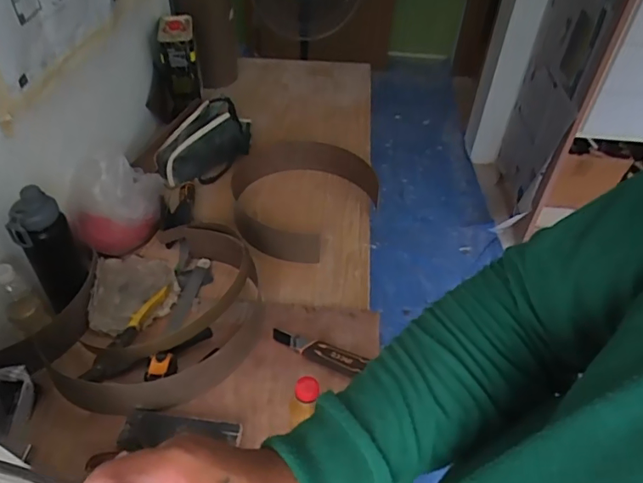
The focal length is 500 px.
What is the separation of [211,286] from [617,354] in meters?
0.826

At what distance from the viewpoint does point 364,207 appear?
3.847 feet

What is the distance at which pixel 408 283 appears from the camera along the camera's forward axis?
1.679 metres

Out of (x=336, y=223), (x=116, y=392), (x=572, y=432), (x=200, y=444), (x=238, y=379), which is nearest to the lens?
(x=572, y=432)

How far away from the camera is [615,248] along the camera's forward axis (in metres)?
0.288

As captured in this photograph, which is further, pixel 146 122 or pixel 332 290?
pixel 146 122

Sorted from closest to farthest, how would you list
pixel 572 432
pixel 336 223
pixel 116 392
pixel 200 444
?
pixel 572 432 < pixel 200 444 < pixel 116 392 < pixel 336 223

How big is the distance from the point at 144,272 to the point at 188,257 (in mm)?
100

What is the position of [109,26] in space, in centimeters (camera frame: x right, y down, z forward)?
(-44.5, -45.1, 102.6)

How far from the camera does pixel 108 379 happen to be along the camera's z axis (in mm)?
801

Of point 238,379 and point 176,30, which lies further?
point 176,30

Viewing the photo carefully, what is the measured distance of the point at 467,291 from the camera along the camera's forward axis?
38.9 centimetres

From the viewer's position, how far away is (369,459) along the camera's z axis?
0.994ft

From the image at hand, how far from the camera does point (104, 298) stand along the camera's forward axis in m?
0.916

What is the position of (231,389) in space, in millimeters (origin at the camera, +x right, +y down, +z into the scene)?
(-147, 240, 800)

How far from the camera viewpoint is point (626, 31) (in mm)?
1321

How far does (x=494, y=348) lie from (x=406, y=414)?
8.0 cm

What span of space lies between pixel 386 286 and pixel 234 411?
0.949 metres

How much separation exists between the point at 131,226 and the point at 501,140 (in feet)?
5.323

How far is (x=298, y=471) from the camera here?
29.0 cm

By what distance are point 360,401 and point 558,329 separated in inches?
5.45

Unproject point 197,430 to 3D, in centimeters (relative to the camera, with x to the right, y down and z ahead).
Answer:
(-18.7, 28.5, 73.9)

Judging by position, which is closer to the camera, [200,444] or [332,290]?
[200,444]
